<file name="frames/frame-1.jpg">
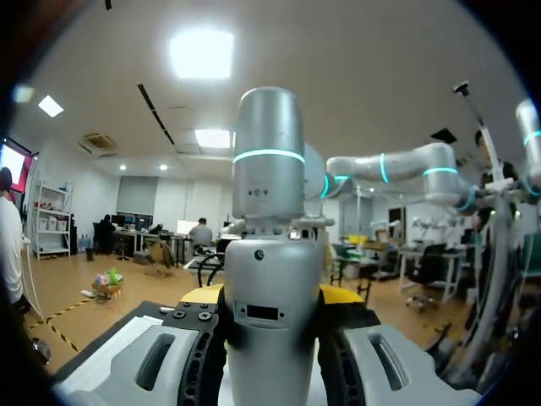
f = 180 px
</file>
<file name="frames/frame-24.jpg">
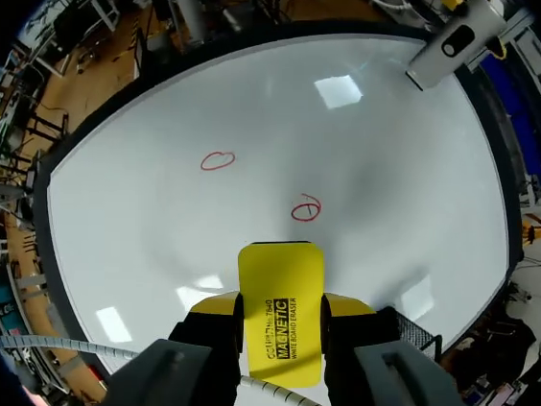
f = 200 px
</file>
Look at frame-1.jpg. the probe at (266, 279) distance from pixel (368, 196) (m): 5.08
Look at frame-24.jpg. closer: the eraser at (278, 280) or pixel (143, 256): eraser at (278, 280)
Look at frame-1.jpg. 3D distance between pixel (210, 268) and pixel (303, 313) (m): 1.30
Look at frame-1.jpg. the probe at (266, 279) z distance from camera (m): 0.07
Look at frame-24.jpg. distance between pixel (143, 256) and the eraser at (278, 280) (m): 0.19
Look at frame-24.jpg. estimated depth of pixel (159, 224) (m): 0.21
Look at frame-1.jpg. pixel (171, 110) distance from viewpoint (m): 1.97
